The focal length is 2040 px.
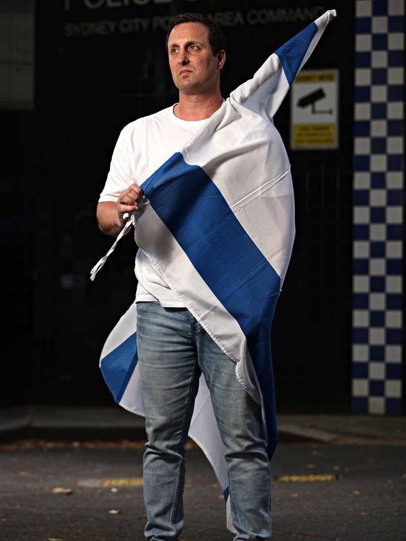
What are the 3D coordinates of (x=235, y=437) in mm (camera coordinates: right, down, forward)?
(112, 583, 7121)

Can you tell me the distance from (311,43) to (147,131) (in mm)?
823

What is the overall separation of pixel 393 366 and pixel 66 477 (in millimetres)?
4556

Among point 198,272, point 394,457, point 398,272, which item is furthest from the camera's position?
point 398,272

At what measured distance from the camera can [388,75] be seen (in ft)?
52.6

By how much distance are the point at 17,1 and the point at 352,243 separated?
11.9 feet

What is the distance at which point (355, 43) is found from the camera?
16.2 metres

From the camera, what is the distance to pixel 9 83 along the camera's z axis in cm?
1733

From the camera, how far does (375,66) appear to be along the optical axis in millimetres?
16104

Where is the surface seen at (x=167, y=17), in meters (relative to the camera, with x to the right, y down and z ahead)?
(-0.30, -2.09, 16.80)

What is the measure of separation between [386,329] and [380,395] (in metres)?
0.53

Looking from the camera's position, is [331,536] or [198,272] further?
[331,536]

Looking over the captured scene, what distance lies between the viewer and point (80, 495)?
441 inches

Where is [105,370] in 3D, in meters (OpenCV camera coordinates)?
(-0.38, 0.39, 7.94)

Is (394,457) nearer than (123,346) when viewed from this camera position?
No

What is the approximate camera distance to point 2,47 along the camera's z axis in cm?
1740

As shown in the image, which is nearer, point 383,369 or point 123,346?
point 123,346

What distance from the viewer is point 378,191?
16104 millimetres

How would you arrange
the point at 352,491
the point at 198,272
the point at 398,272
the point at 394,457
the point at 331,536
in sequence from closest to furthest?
the point at 198,272 → the point at 331,536 → the point at 352,491 → the point at 394,457 → the point at 398,272

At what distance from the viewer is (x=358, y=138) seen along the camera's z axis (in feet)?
53.0

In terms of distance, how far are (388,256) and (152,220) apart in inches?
357

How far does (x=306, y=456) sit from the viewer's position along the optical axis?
528 inches

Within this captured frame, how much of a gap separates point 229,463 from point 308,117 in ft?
30.6
